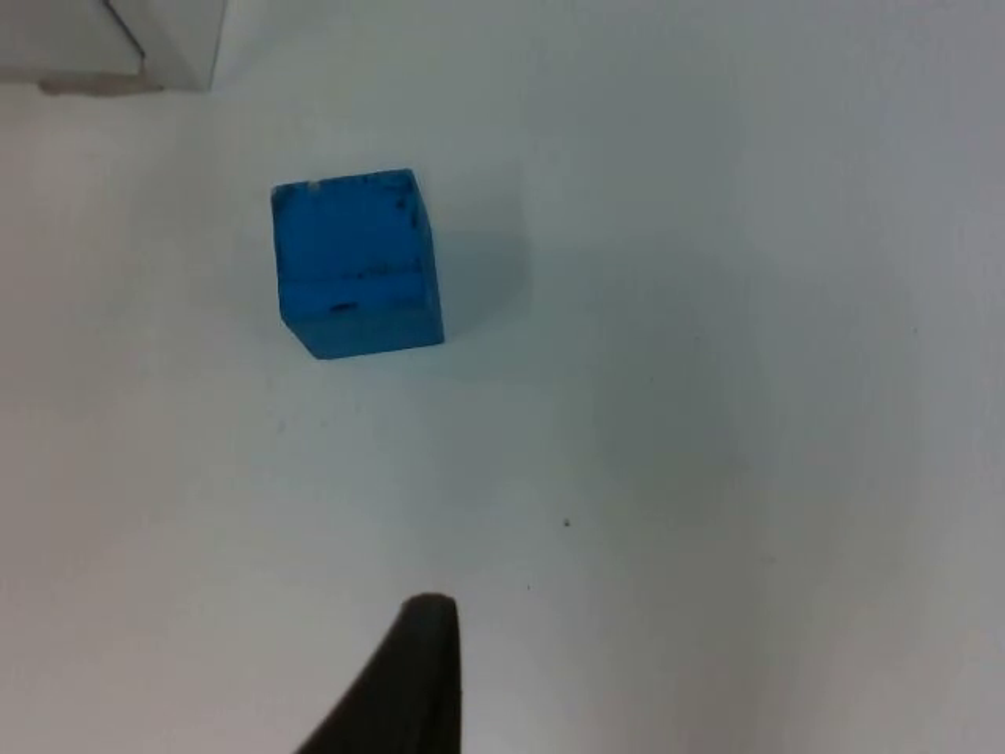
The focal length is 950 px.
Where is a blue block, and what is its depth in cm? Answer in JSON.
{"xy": [354, 236], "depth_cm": 32.1}
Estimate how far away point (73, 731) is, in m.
0.335
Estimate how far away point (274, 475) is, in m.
0.355
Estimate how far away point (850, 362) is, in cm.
35.8
